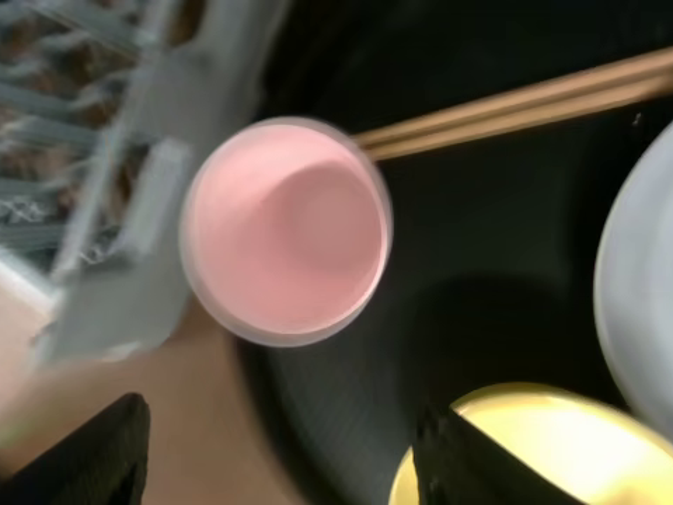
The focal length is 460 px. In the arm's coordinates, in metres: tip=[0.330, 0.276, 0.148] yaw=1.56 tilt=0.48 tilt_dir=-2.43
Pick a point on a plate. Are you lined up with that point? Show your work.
Plate: at (668, 267)
Where the gripper would land: (375, 297)
Offset right in the picture ≈ 0.126 m
Offset up in the picture ≈ 0.021 m
Picture right, in the arm's axes = (cos(yaw), sin(yaw)) = (cos(1.56), sin(1.56)) = (0.011, 1.000)
Picture up, in the arm's axes = (-sin(yaw), cos(yaw)) = (-1.000, 0.011)
Move = offset right * picture right + offset up * picture up = 0.126 * (0.011, 1.000) + 0.021 * (-1.000, 0.011) = (-0.020, 0.126) m
Goal = tip + move = (0.330, 0.276) + (-0.020, 0.126) = (0.310, 0.402) m
Length of the move = sqrt((-0.020)^2 + 0.126^2) = 0.128 m
Lined up (within 0.02 m)? 0.128 >= 0.02, so no
